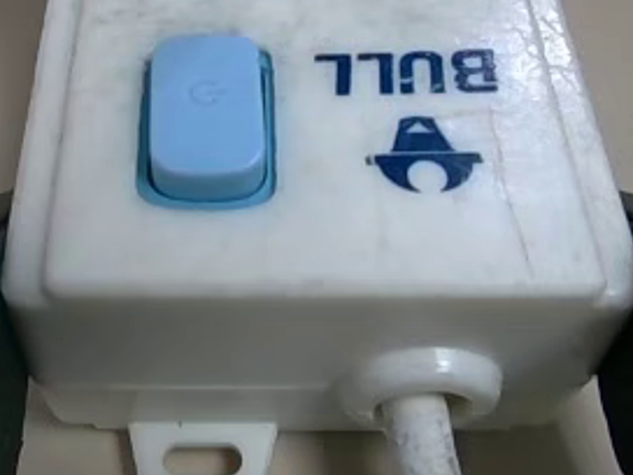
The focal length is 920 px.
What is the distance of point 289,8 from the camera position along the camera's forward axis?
0.324ft

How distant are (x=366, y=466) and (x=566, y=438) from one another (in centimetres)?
2.3

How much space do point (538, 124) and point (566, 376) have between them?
0.025 m

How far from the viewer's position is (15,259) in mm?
81

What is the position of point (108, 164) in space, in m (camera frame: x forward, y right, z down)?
(0.086, -0.020, -0.007)

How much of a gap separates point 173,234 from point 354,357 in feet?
0.070

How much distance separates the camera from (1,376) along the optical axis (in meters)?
0.080

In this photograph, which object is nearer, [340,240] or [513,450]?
[340,240]

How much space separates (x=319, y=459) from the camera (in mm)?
106

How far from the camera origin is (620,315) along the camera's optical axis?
0.281 feet

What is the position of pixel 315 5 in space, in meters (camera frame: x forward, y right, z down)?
(0.099, 0.000, -0.025)

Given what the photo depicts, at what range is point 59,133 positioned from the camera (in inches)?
3.47

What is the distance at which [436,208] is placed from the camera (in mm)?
86

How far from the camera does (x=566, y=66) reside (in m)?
0.097

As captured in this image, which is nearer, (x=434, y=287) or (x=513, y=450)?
(x=434, y=287)

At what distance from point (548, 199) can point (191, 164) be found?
0.033 m

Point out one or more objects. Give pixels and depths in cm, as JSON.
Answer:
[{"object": "blue switch", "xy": [205, 122], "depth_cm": 8.5}]
